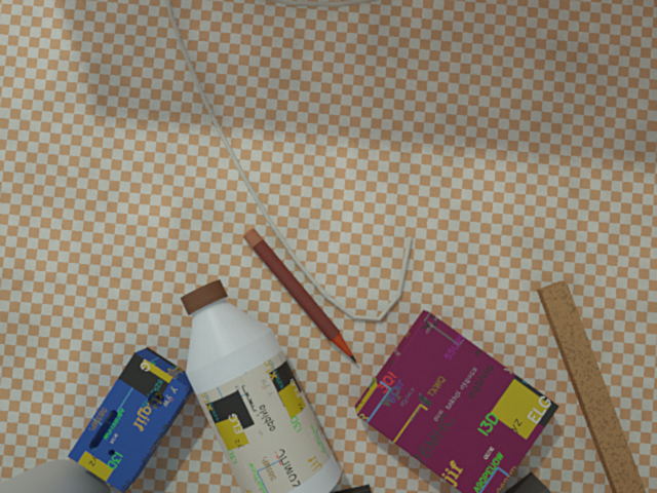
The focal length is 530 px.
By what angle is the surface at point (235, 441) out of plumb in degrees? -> approx. 62 degrees
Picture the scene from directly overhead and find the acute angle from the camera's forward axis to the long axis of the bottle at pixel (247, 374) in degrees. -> approx. 29 degrees
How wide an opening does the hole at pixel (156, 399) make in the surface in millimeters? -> approx. 12 millimetres
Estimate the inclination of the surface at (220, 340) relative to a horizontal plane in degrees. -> approx. 33 degrees
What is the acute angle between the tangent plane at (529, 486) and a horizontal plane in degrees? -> approx. 90 degrees
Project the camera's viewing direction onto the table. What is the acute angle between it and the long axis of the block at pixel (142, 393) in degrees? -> approx. 29 degrees
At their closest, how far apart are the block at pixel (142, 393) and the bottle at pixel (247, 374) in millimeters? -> approx. 5 millimetres
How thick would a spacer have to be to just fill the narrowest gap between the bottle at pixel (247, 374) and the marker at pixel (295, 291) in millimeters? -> approx. 29 millimetres
